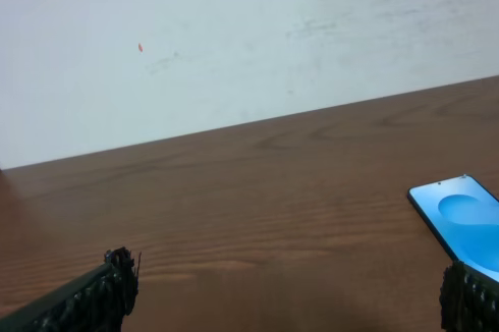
how far left-right is the phone relative to the hand
Answer: Right 17.6 cm.
how far do the fingers have to go forward to get to the phone
Answer: About 16.3 cm.
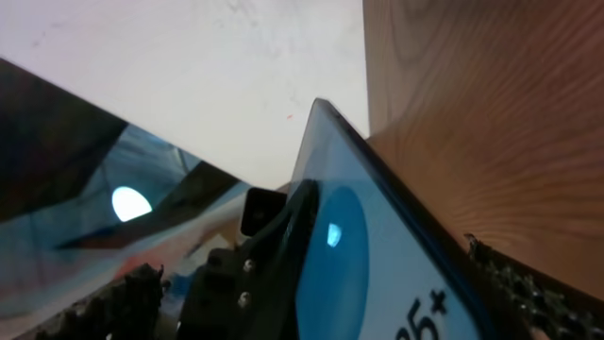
how far left-right is the phone seen at (393, 286) relative to the hand
Answer: Right 2.0 cm.
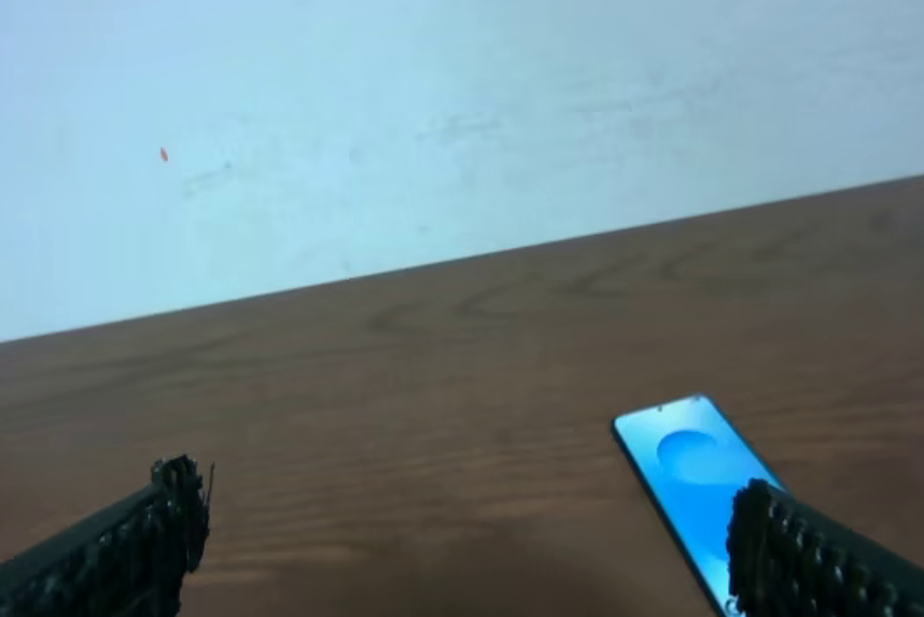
how far left-right is the phone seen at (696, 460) relative to the hand
Answer: Right 14.8 cm.
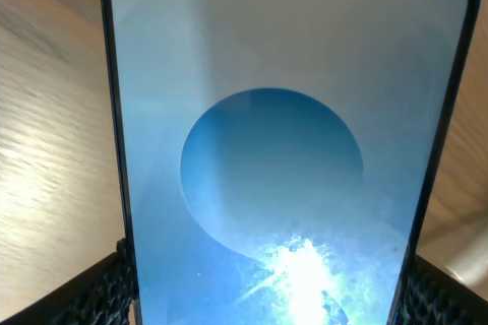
how far left-right is the phone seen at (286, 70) relative to the hand
Answer: Right 0.5 cm.
